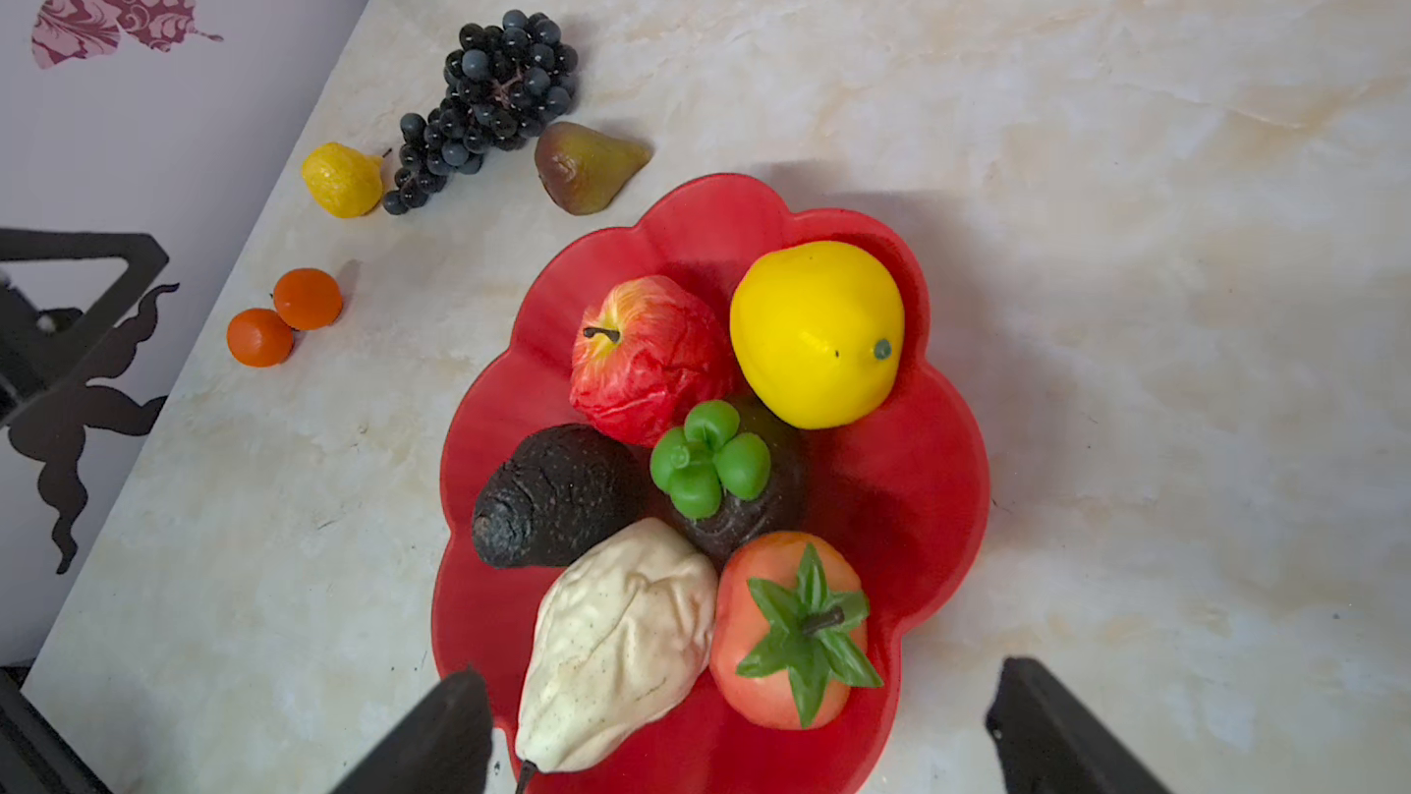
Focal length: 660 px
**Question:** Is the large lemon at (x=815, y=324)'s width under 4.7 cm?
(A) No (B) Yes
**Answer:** (A) No

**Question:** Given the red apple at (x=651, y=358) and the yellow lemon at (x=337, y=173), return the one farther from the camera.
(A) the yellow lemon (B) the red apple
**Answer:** (A) the yellow lemon

